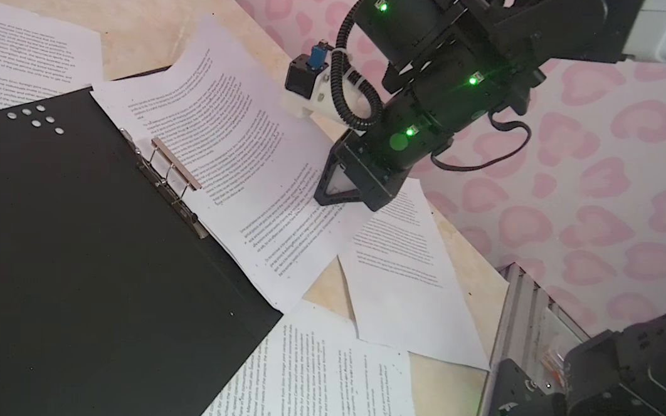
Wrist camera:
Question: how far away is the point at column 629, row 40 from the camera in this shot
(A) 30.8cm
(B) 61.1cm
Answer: A

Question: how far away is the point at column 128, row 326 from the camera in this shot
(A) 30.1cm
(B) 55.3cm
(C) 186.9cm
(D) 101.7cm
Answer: A

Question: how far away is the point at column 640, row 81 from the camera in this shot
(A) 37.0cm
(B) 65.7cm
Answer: B

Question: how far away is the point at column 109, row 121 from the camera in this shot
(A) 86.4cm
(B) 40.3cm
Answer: B

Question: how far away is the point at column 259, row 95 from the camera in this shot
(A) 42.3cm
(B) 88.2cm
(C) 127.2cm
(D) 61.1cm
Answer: D

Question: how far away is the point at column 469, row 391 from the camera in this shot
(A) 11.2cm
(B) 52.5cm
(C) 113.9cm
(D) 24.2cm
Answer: B

